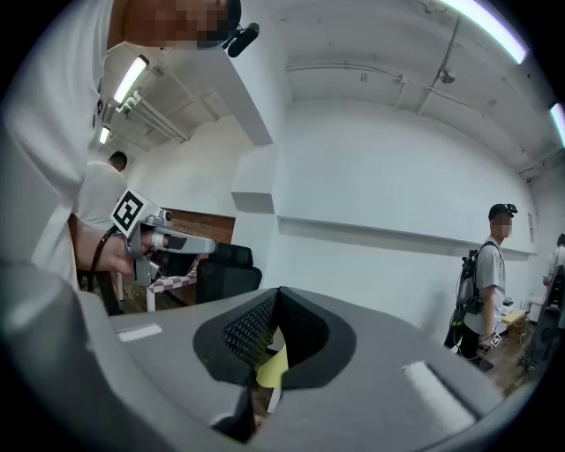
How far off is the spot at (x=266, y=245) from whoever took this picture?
about 1126 millimeters
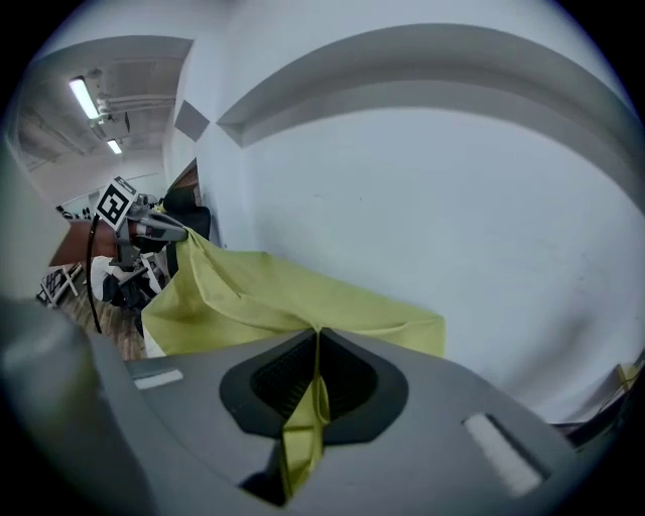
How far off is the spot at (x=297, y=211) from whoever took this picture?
about 659 millimeters
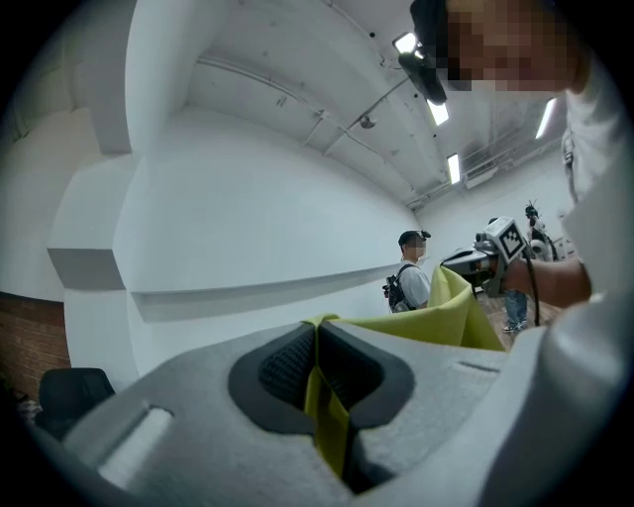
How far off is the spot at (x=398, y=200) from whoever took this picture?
about 3349 millimeters
